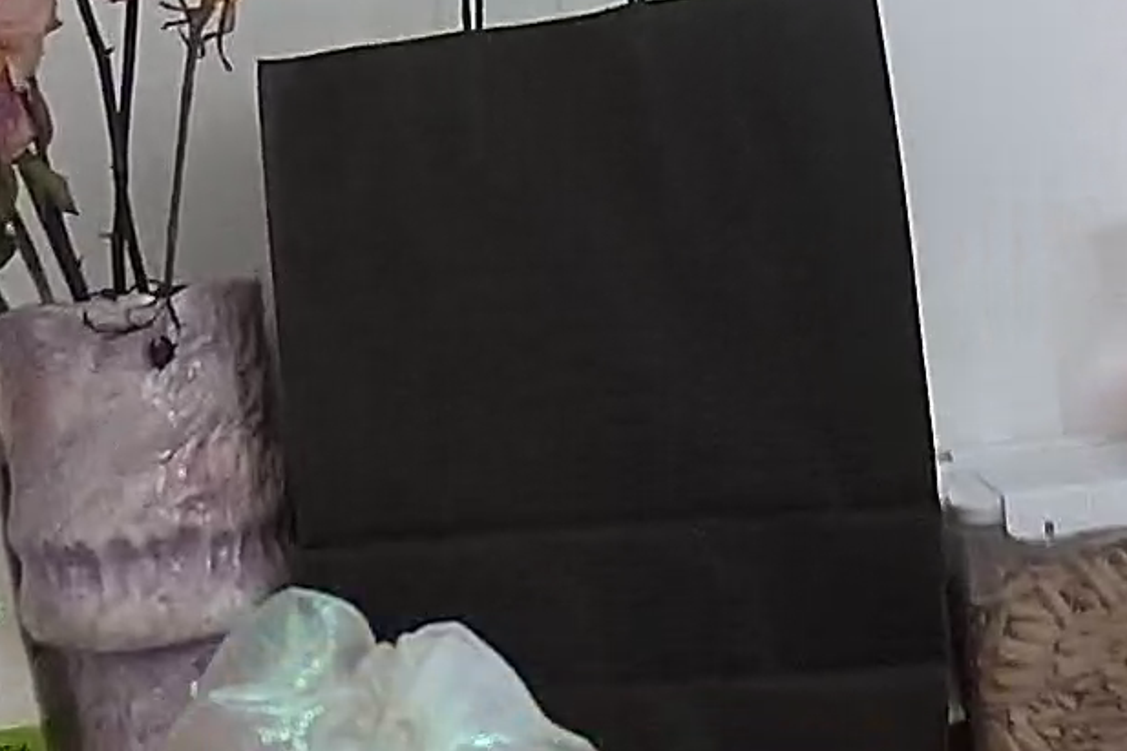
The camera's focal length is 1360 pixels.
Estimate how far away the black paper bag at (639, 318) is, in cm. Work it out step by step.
Real size ≈ 24.8 cm
Opposite edges: (282, 356), (914, 290)
Size in the image = √((914 − 282)² + (356 − 290)²) = 635 px
Depth = focal length × real size / size in the image = 1360 × 24.8 / 635 = 53.1 cm
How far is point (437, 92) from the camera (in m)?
0.528
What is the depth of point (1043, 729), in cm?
49.3
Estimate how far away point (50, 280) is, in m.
0.558
